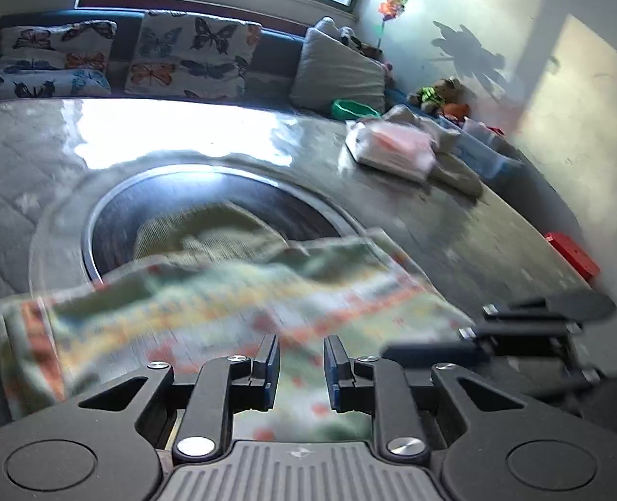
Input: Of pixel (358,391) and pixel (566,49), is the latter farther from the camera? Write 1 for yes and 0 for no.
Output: 1
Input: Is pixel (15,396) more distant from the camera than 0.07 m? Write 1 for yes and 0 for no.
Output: 1
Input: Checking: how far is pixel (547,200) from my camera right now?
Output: 1.50 m
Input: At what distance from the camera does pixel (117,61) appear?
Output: 1.40 m
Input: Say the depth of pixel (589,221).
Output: 1.31 m
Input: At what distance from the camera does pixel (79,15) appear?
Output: 1.19 m
